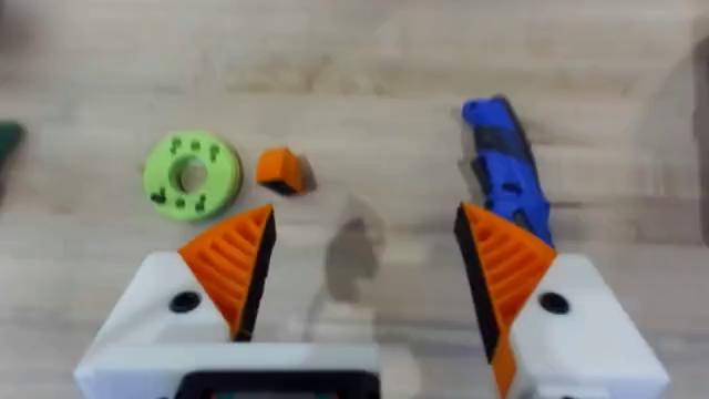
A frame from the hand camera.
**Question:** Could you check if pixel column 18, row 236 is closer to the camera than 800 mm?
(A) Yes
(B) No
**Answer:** A

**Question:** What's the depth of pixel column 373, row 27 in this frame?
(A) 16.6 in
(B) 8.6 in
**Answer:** A

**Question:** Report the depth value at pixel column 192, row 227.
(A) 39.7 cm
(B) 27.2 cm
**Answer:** A

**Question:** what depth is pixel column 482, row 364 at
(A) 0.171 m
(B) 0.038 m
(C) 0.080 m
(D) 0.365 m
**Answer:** D

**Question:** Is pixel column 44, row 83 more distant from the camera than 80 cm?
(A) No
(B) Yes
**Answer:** A

